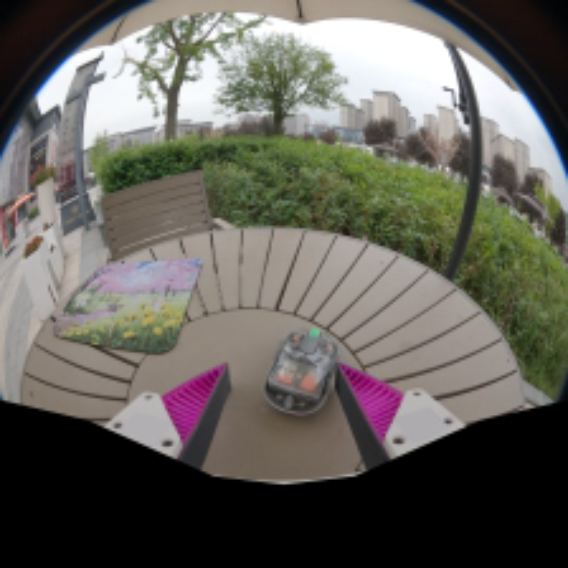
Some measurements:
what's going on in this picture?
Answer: A gripper with magenta-lined fingers is reaching toward a clear-and-dark mouse-like gadget on an outdoor slatted table, with a flowery mat, a hedge and tall buildings around.
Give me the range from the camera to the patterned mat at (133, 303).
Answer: It's roughly 0.284 metres from the lens.
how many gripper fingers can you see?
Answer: There are two gripper fingers in view.
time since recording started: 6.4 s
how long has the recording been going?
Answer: It has been going for 6.4 s.
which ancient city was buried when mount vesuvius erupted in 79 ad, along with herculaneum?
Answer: pompeii
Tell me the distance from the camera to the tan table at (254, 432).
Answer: Approximately 0.161 metres.
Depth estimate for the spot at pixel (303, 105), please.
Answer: 4.894 metres or so.
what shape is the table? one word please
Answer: round
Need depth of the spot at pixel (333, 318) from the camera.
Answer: About 0.284 metres from the camera.
